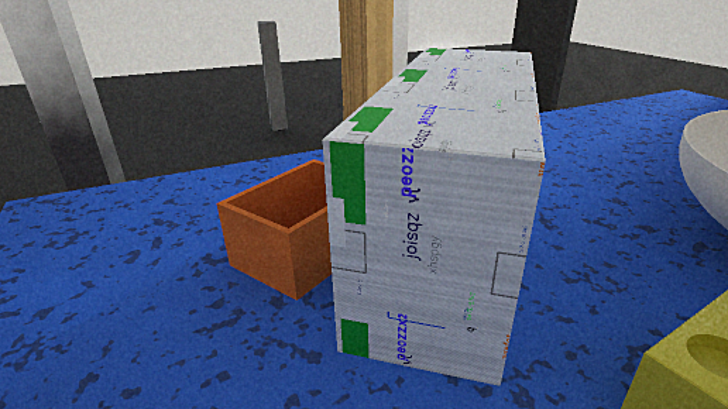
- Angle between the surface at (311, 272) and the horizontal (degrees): 90 deg
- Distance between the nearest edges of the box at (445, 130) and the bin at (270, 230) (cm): 0.7 cm
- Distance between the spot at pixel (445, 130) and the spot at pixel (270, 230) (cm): 10.8 cm
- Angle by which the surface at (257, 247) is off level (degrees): 90 deg
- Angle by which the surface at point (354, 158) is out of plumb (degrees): 0 deg
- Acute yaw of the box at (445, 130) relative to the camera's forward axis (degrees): 18 deg
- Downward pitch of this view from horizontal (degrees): 28 deg
